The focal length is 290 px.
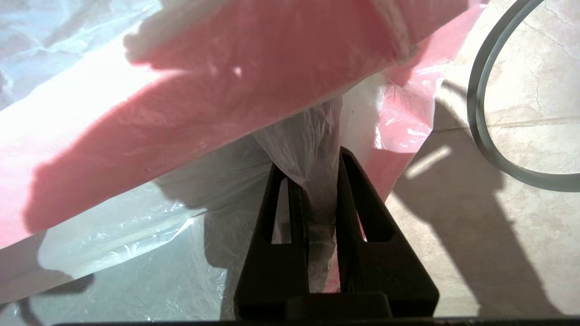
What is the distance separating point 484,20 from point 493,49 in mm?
32

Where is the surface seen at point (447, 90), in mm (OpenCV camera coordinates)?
(184, -87, 332)

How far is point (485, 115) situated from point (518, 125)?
40mm

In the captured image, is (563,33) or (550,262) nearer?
(563,33)

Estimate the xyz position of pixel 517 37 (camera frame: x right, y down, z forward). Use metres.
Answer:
(0.240, -0.134, 0.299)

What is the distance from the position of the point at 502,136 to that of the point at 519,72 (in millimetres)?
74

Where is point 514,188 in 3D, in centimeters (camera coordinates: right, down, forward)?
(29.1, 2.9, 36.7)

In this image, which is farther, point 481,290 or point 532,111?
point 481,290

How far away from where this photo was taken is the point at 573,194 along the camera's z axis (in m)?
0.359

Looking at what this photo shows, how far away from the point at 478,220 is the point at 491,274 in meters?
0.102

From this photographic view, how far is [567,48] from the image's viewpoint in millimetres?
296

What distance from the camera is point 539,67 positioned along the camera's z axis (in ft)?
1.005

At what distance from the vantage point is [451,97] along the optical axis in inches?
13.17

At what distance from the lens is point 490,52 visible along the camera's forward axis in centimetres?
30.8

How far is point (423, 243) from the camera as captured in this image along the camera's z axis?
1.392 feet

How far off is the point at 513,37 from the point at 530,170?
165mm

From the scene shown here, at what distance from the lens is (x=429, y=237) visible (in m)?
0.418

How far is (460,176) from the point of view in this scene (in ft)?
1.223

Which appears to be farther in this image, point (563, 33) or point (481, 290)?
point (481, 290)

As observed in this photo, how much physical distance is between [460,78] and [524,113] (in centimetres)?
8.7

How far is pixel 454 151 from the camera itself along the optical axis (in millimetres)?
360
